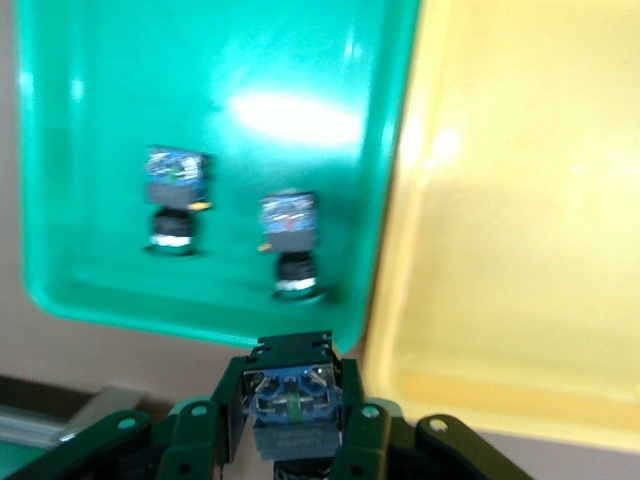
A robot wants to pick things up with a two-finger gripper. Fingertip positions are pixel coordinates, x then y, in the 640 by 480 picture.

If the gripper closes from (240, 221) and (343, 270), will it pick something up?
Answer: Yes

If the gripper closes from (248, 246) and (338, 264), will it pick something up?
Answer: Yes

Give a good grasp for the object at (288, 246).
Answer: [[254, 249], [332, 244]]

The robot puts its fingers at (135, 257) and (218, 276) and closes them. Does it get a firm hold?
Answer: No

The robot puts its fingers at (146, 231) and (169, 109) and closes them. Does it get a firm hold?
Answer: No

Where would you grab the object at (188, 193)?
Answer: [[137, 178], [230, 217]]

